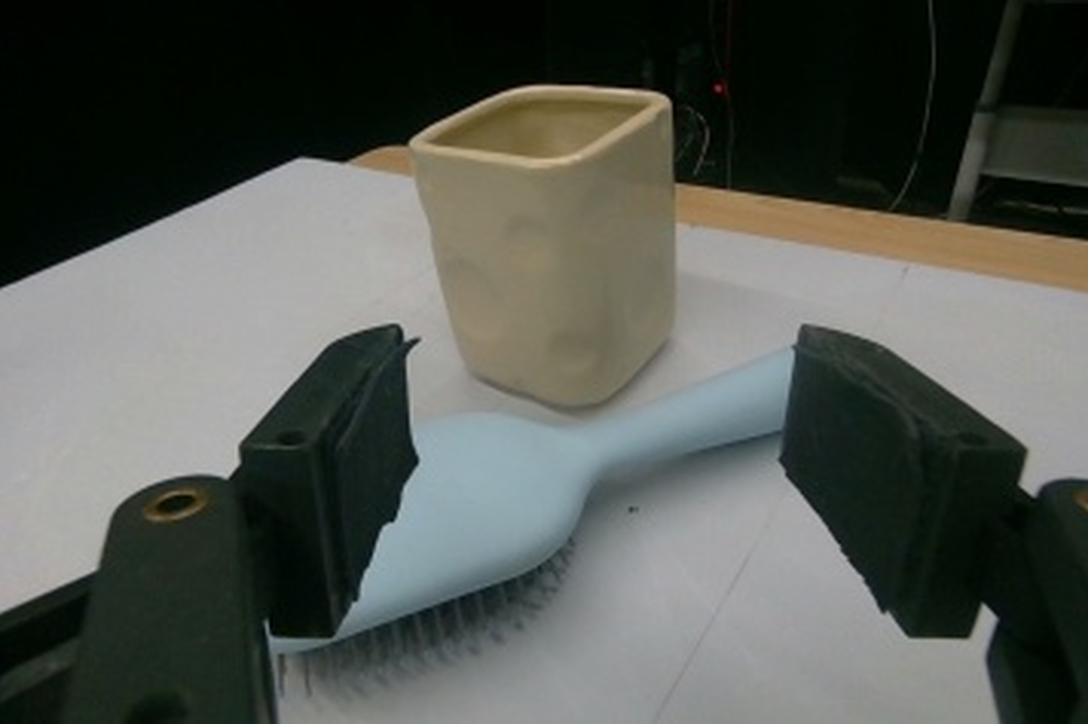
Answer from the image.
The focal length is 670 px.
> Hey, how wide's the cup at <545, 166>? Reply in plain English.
Around 9.6 cm, I'd say.
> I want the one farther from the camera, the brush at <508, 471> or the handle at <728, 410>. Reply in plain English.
It would be the handle.
